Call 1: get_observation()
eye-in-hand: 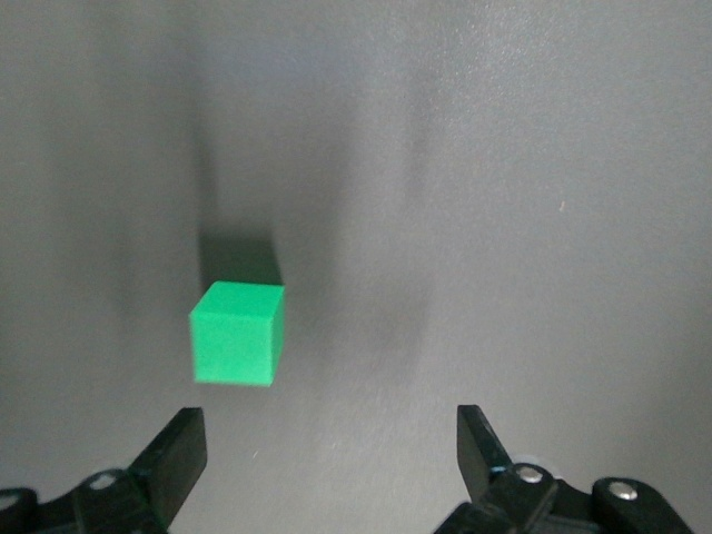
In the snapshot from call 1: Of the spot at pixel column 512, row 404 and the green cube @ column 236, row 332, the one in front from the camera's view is the green cube @ column 236, row 332.
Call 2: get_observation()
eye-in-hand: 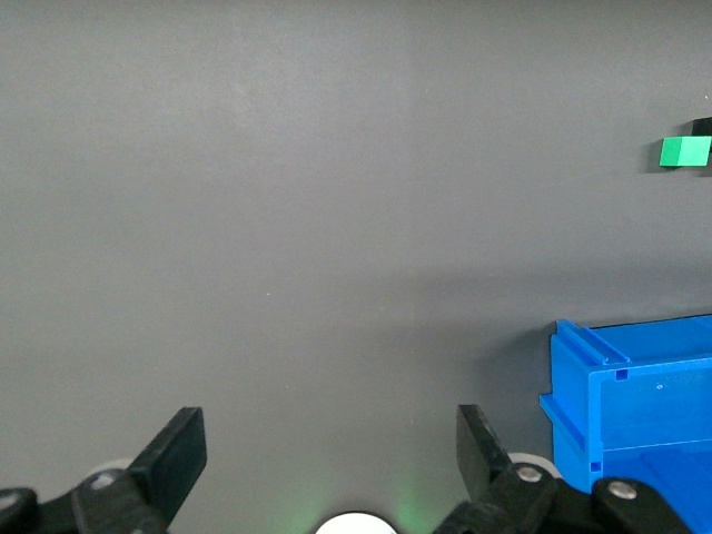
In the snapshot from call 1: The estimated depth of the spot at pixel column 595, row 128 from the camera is nineteen centimetres.
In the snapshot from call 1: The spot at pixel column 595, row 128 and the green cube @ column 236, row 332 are eighteen centimetres apart.
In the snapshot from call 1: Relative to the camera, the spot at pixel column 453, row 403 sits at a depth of twenty-four centimetres.
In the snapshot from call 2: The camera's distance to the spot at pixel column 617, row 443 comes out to sixty-five centimetres.
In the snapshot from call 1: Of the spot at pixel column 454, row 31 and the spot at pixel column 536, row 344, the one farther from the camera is the spot at pixel column 536, row 344.
